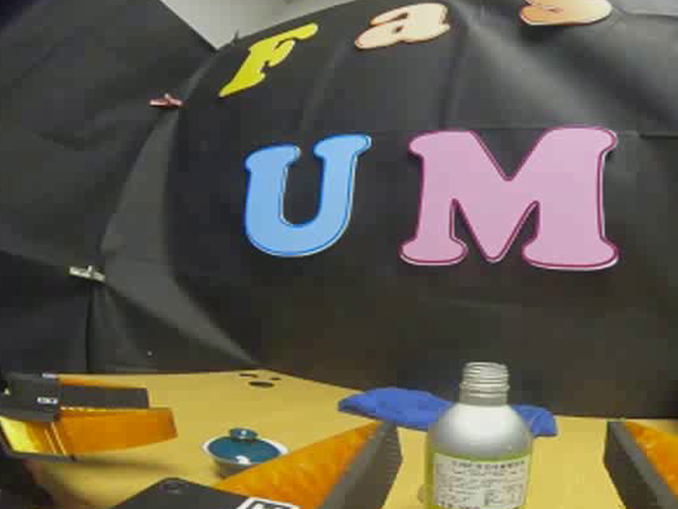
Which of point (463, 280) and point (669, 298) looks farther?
point (463, 280)

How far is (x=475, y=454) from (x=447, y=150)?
60.2 centimetres

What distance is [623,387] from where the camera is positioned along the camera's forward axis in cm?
51.7

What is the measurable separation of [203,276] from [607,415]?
86.1 centimetres

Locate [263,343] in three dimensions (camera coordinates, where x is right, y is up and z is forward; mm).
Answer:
(-181, -216, 909)

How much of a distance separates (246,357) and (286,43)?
0.817 meters

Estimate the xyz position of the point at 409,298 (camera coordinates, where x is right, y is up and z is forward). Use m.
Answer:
(0.123, -0.088, 0.716)

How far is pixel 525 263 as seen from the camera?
0.608 metres

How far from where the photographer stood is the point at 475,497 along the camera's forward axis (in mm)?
191

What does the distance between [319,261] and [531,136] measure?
1.543ft

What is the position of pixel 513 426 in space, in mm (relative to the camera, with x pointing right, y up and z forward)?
(90, -110, 197)

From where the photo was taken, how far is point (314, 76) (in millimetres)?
877

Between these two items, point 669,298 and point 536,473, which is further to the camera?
point 669,298

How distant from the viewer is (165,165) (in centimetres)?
92.5

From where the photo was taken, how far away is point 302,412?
654 millimetres

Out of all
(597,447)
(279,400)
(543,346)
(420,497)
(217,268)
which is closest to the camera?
(420,497)

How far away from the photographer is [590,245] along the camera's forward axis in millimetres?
552

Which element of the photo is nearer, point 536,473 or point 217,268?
point 536,473

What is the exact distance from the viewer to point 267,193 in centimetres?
85.8

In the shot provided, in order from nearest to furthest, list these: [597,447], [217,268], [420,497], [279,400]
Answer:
[420,497], [597,447], [279,400], [217,268]

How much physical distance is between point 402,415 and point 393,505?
29.4 cm

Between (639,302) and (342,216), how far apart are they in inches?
21.50

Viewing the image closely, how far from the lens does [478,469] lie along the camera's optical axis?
191 mm
